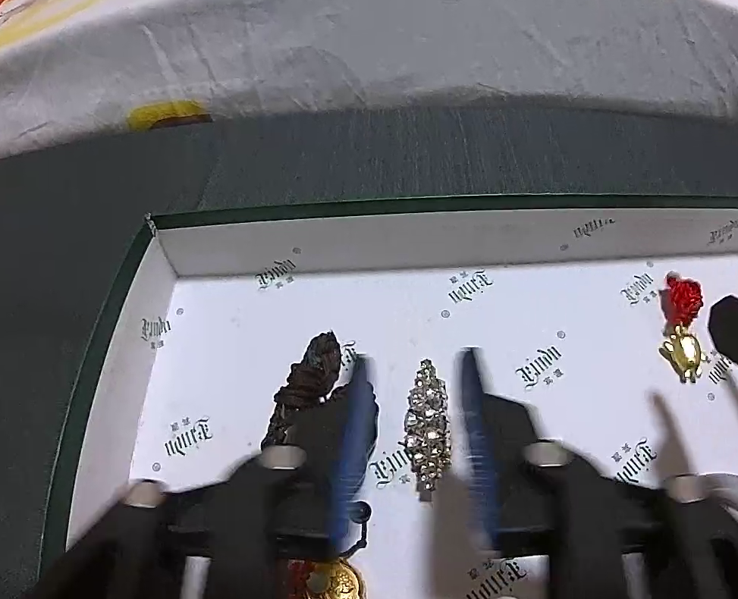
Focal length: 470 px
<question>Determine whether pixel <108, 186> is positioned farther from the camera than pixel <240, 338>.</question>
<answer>Yes</answer>
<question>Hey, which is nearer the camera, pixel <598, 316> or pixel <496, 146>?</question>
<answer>pixel <598, 316></answer>
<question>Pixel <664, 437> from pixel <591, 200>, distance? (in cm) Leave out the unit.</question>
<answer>9.3</answer>
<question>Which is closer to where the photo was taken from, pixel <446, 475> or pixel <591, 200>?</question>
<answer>pixel <446, 475></answer>
